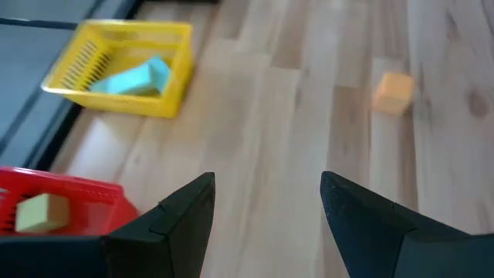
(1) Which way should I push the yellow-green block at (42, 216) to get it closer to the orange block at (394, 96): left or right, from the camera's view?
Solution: right
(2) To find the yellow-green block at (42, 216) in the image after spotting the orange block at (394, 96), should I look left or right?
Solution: left
